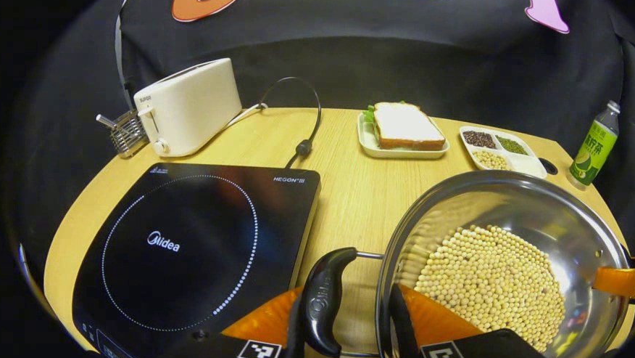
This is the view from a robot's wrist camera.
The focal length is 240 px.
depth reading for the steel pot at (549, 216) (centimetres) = 15
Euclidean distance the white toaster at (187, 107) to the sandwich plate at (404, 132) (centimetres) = 35
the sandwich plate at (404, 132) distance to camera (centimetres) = 32
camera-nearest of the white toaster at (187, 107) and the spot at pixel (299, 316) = spot at pixel (299, 316)
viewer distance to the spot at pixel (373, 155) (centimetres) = 32
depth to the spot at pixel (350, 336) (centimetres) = 15
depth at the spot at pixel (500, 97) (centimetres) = 41
